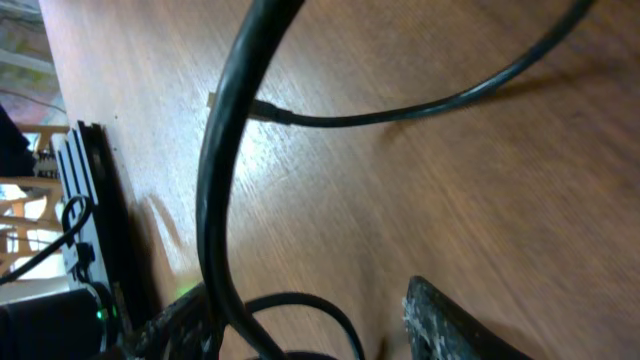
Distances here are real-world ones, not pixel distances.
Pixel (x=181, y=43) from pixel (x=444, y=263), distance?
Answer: 26.7 centimeters
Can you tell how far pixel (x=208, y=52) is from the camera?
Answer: 25.8 centimeters
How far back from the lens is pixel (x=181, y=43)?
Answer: 27.8 centimeters
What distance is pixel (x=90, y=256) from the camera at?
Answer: 28.3 centimeters
